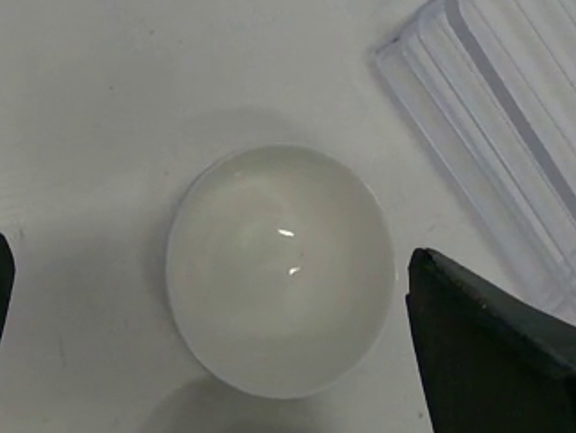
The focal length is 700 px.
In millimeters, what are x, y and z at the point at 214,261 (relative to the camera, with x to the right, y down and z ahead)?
(-37, 22, 355)

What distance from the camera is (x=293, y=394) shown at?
326 mm

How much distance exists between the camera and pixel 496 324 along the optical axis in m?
0.103

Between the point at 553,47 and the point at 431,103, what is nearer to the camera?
the point at 431,103

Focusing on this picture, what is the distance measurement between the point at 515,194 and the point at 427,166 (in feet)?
0.226

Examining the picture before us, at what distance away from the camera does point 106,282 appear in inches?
14.01

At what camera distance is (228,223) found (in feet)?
1.164

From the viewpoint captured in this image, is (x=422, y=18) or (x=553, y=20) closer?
(x=422, y=18)

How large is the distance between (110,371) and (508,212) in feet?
0.882

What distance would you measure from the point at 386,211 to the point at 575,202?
0.111 meters

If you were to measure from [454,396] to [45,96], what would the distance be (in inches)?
11.34

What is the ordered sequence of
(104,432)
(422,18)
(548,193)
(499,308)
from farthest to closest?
(548,193) > (422,18) > (104,432) > (499,308)

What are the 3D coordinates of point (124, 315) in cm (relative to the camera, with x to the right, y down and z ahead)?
(-8.4, 5.1, 35.9)

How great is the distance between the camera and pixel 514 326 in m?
0.102

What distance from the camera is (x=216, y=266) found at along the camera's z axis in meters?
0.356

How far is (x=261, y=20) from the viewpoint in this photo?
400 mm

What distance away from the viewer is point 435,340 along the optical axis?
0.435 feet

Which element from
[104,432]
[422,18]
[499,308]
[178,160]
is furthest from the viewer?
[422,18]

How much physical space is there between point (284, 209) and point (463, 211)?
0.452ft

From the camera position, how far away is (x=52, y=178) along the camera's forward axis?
34.8 cm

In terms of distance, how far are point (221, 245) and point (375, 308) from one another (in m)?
0.083

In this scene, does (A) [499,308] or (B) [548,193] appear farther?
(B) [548,193]

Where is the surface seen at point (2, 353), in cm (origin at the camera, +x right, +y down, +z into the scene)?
(-13.8, 6.6, 33.4)
